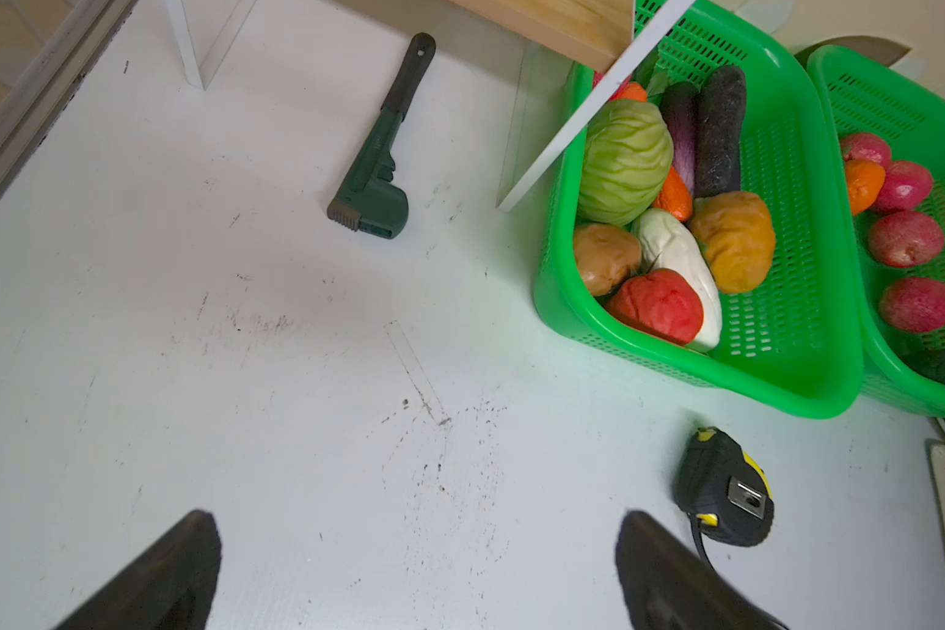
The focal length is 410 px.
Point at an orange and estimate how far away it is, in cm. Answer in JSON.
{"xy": [862, 171], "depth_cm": 47.0}
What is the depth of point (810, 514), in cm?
37.6
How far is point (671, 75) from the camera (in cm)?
46.0
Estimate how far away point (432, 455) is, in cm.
30.5
